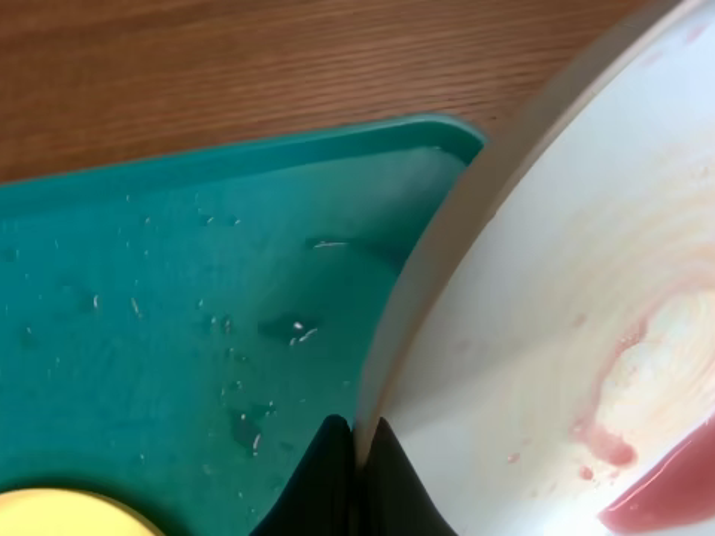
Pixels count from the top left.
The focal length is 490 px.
### What is the depth value of the surface at (2, 378)?
0.285 m

### What is the depth value of the surface at (82, 42)?
0.273 m

### What is the depth value of the surface at (353, 362)?
0.283 m

### What is the depth value of the surface at (402, 139)?
0.272 m

### What is the depth value of the surface at (382, 489)?
0.065 m

### What is the depth value of the surface at (93, 338)?
0.283 m

### For this image, determine the depth of the surface at (82, 337).
0.283 m

